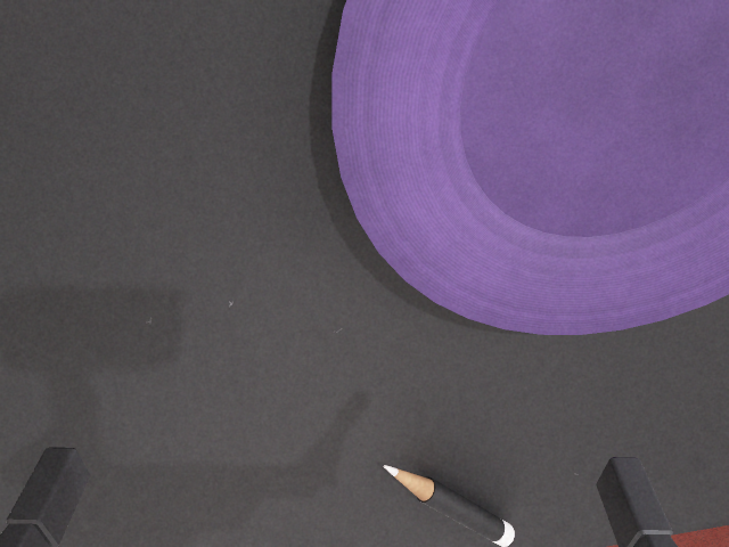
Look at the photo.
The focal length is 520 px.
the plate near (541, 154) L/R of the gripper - Right
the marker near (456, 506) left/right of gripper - Right
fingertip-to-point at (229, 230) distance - 10.5 cm
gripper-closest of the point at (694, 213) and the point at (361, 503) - The point at (694, 213)
